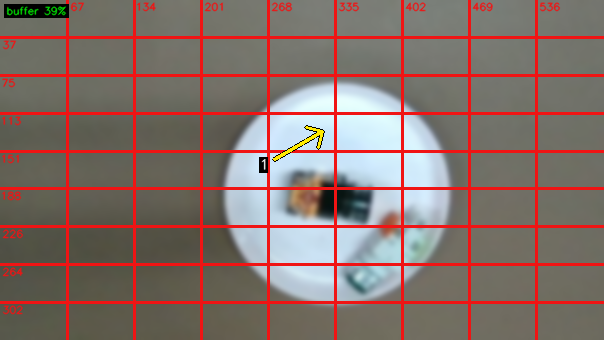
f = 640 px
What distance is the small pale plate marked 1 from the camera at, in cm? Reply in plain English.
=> The range from the camera to the small pale plate marked 1 is 52.6 cm.
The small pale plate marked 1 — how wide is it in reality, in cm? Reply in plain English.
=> The width of the small pale plate marked 1 is 18.7 cm.
